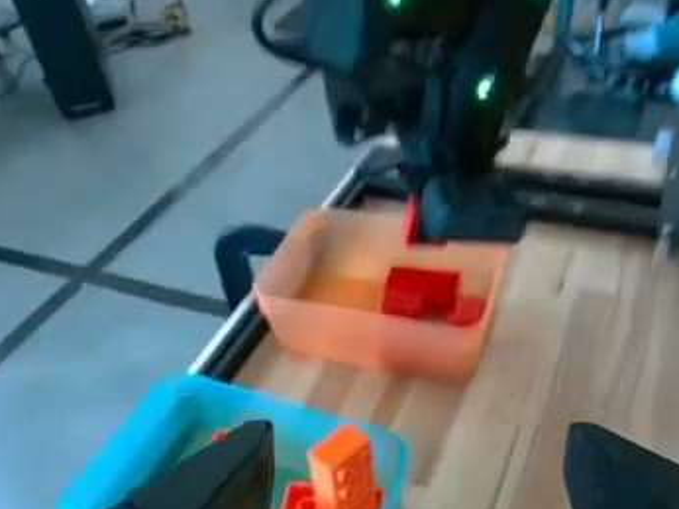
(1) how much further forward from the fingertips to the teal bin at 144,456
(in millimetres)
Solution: 284 millimetres
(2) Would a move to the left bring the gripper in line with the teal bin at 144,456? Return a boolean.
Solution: true
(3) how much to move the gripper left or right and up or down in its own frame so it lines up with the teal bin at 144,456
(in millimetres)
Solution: left: 167 millimetres and down: 165 millimetres
